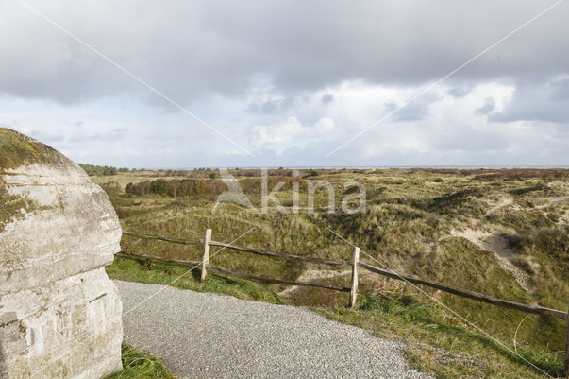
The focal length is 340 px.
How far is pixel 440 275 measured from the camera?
12.1 meters

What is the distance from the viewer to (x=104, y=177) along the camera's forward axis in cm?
5556

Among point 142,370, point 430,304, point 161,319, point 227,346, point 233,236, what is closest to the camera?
point 142,370

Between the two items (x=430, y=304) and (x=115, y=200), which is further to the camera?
(x=115, y=200)

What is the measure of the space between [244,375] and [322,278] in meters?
8.56

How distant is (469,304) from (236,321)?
295 inches

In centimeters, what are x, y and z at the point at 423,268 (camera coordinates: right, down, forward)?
(516, 295, 1256)

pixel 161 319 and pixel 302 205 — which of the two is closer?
pixel 161 319

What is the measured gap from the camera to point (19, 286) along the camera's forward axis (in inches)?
101

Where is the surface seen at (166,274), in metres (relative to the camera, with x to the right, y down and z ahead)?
(-3.49, 2.52, 10.15)

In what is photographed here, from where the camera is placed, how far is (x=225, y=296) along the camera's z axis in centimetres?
809

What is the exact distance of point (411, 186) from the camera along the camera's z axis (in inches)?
1353

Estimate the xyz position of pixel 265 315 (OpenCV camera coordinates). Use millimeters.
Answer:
(-364, 2442, 6619)

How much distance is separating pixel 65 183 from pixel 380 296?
23.8 ft

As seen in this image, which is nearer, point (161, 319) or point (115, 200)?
point (161, 319)

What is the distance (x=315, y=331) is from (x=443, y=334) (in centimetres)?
225

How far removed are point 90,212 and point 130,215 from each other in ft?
71.5

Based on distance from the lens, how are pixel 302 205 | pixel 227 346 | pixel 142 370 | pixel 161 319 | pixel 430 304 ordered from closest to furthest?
pixel 142 370
pixel 227 346
pixel 161 319
pixel 430 304
pixel 302 205

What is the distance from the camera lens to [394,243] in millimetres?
14811

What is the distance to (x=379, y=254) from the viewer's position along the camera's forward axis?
1425 cm

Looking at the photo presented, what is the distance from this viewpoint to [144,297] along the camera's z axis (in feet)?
25.7

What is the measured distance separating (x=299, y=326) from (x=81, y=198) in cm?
421

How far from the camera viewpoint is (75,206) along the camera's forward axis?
3.07 meters
